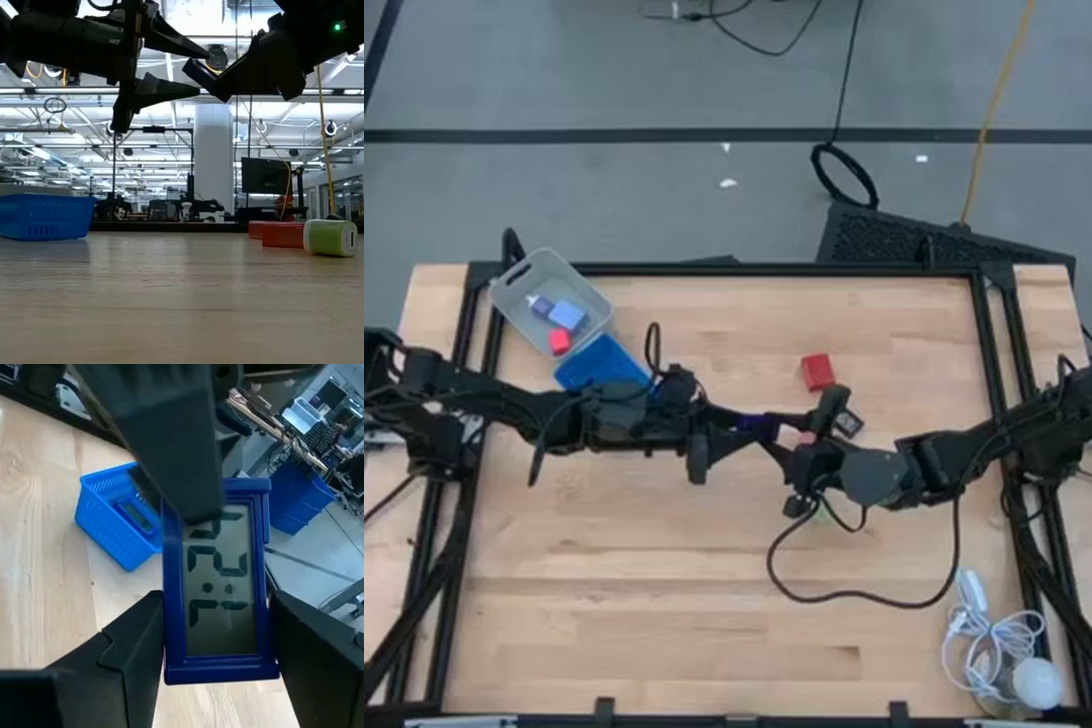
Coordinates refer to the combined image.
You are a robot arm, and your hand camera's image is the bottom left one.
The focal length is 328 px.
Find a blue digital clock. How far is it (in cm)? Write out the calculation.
Location: (220, 582)
Opposite edges: (162, 583), (265, 578)
Size in the image = sqrt((265 - 162)**2 + (583 - 578)**2) = 103 px
Actual size ~ 3.1 cm
Distance from the camera = focal length * actual size / size in the image = 328 * 3.1 / 103 = 9.9 cm
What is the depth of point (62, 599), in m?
0.29
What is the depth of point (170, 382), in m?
0.09
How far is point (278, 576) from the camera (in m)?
2.67
